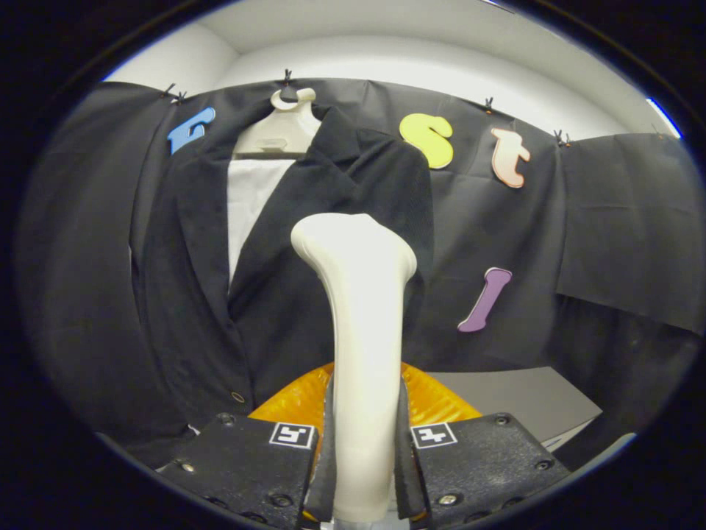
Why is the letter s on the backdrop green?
It isn't green; it's yellow.
Is distance camera to the cream-white garment steamer at 362,324 smaller than 10 inches? Return a boolean.
True
How far is the black jacket at 274,280 away from the white shirt at 248,199 in inches?
4.3
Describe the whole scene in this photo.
A gripper holds a smooth cream-white object that looks like a handheld steamer in front of a dark jacket on a hanger. Behind it is a black fabric backdrop decorated with colorful letter shapes. The view is rounded, as if through a wide-angle lens.
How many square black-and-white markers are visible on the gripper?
There are two square markers on the gripper.
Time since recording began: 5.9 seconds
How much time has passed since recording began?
5.9 seconds have passed since recording began.
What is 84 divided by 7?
84 divided by 7 is 12.
